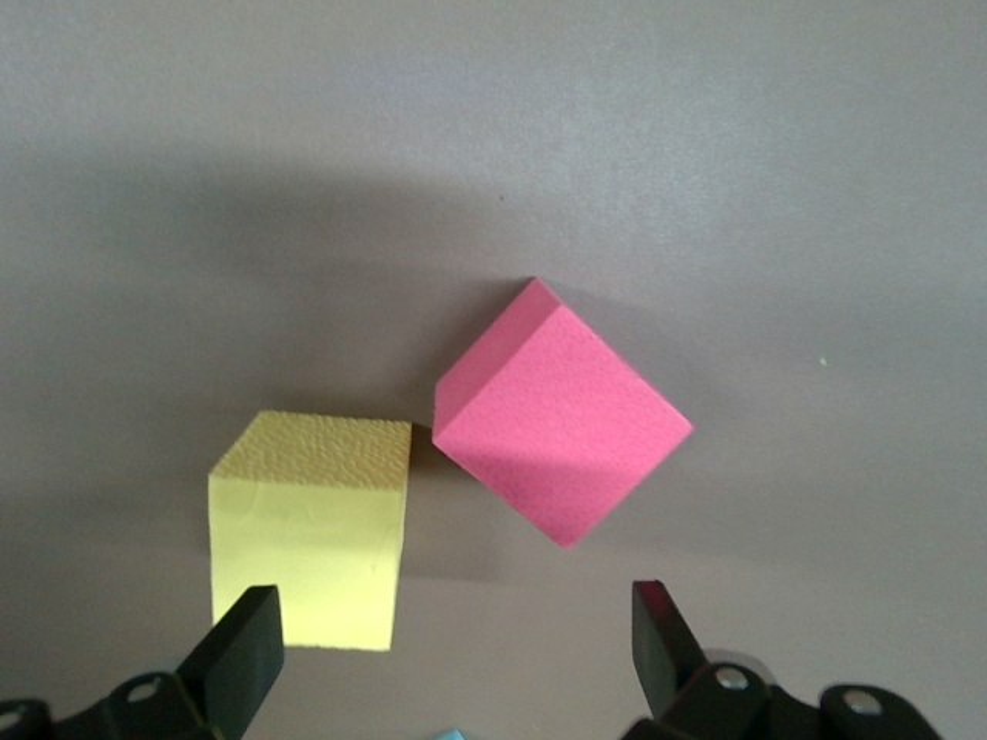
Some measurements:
[request] To grab the pink block seen at (557, 424) from the side while staying clear of the yellow block seen at (306, 492), approach from its right or left side, camera's view?
[reply] Right
[request] If you had to nudge the yellow block seen at (306, 492) into the gripper's reach, which direction, left or right, in the camera frame would you nudge it?
[reply] Right
